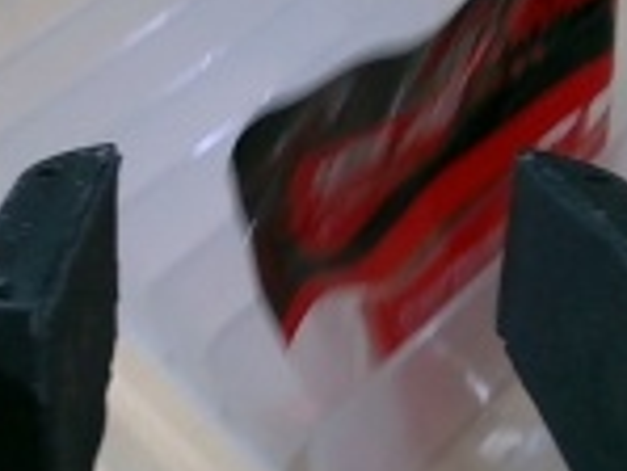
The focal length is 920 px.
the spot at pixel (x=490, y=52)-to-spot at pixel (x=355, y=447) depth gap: 38 mm
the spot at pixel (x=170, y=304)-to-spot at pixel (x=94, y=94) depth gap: 45 mm
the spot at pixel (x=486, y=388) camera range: 239 mm
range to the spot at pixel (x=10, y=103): 269 mm
